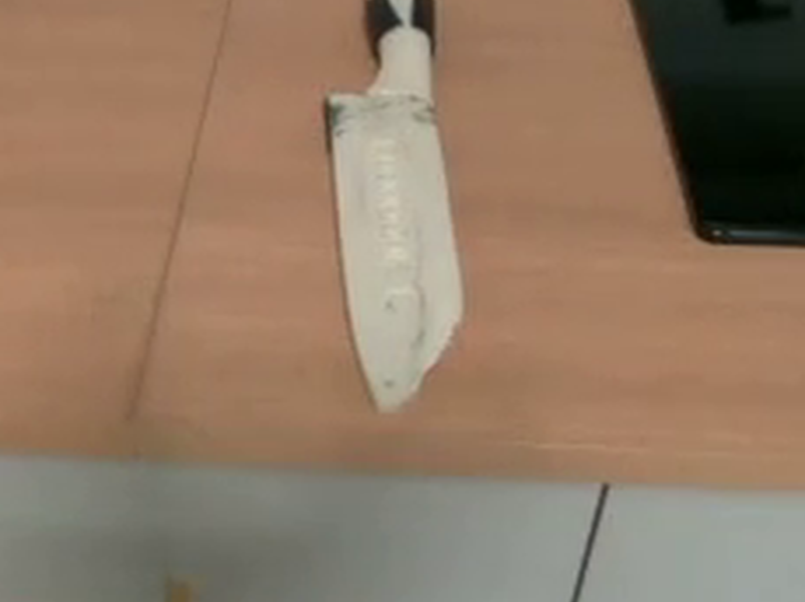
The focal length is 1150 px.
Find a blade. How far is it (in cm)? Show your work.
Pixel: (393, 201)
Edge pixels: (345, 255), (453, 243)
Size in the image = sqrt((453 - 345)^2 + (255 - 243)^2) = 109 px
Actual size: about 4.0 cm
Distance = focal length * actual size / size in the image = 1150 * 4.0 / 109 = 42.2 cm
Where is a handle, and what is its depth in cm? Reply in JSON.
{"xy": [400, 1], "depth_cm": 50.2}
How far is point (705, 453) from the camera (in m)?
0.356
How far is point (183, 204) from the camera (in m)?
0.431
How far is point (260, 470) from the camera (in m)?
0.367
